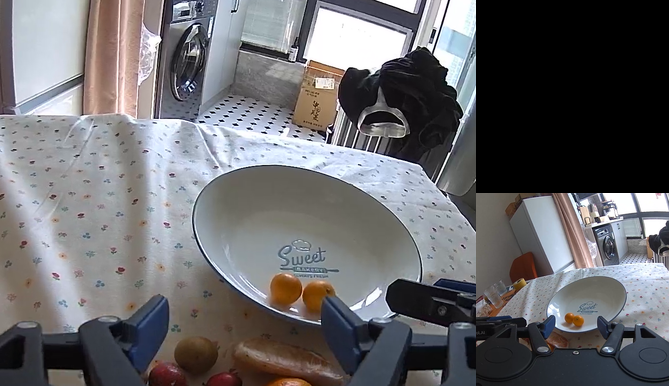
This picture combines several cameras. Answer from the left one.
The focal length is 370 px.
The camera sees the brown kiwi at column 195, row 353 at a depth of 9 in.
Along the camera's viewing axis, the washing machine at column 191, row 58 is 75 in out.
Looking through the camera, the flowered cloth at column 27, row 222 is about 11 in away.
